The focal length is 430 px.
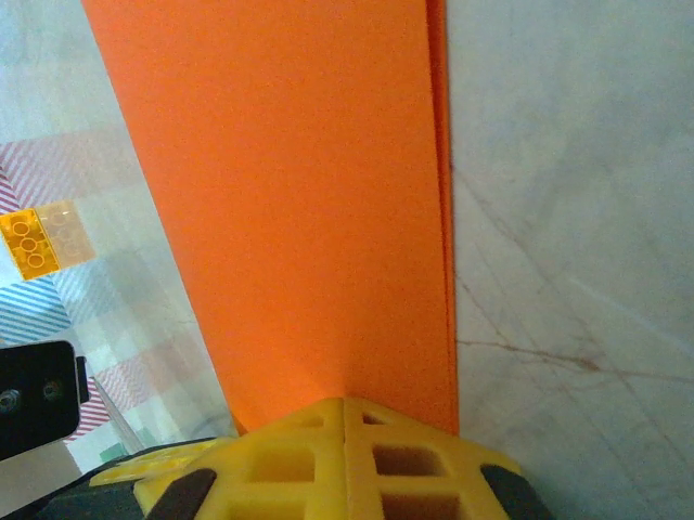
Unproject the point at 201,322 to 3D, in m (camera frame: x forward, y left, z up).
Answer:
(0.125, 0.042, -0.018)

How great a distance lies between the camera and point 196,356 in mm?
145

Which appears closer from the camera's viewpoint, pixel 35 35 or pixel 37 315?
pixel 35 35

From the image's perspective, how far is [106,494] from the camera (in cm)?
13.1

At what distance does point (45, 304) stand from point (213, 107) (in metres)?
0.644

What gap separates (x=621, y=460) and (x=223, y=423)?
139 mm

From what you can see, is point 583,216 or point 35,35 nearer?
point 583,216

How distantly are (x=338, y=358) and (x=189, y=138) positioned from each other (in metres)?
0.051

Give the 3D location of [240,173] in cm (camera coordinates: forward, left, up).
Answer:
(7.4, 1.8, 1.5)

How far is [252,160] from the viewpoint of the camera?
0.069 metres

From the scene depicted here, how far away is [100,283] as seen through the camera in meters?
0.238

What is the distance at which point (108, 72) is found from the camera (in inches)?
3.97

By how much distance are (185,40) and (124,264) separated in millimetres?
128

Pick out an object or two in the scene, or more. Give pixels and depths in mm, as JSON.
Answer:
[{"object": "narrow double-layered rectangle", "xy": [294, 195], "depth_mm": 65}]

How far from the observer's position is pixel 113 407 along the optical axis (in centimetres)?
54.0

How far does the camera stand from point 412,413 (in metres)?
0.066

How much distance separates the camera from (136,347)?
9.16 inches

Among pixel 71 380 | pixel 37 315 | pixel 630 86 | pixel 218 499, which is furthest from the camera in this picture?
pixel 37 315
